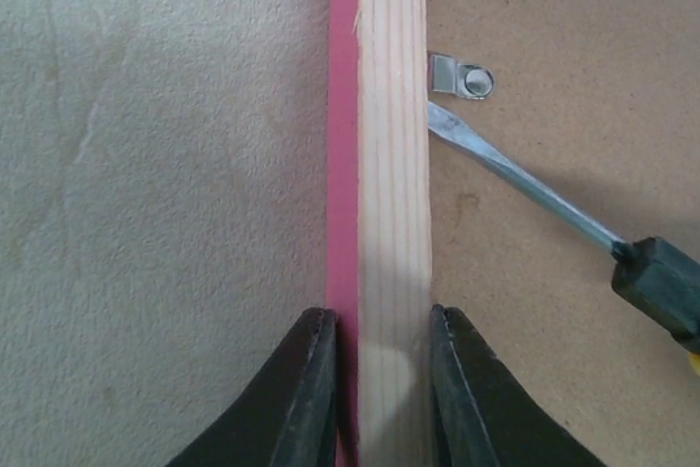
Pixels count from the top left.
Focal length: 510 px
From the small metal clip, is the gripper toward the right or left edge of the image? left
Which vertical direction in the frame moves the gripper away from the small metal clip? down
